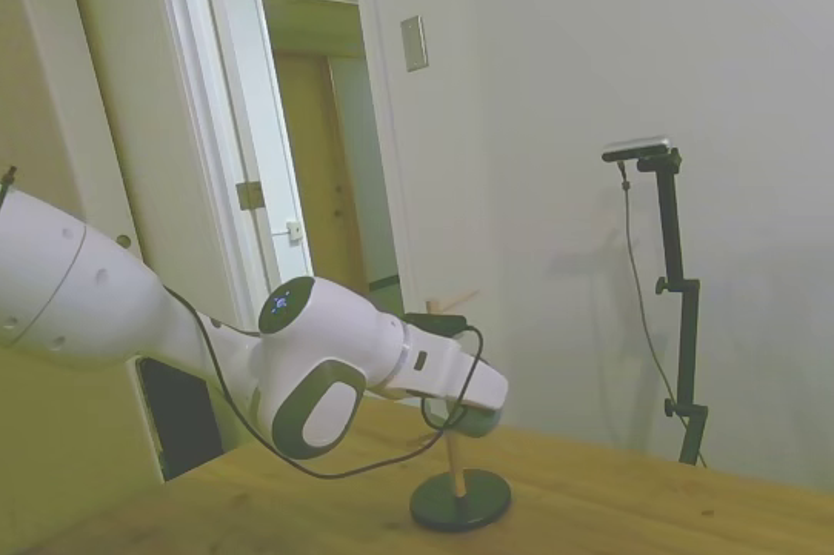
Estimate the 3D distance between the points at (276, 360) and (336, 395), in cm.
6.6
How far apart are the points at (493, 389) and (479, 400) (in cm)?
2.2
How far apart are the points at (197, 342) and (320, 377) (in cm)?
14.1
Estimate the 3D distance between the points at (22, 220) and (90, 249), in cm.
4.6
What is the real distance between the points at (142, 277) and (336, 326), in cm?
17.7
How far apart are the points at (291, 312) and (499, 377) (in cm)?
23.9
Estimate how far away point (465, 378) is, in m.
0.638
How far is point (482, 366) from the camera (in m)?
0.648
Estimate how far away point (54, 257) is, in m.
0.411
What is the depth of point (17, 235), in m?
0.397
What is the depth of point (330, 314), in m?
0.576
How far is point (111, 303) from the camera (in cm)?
44.3
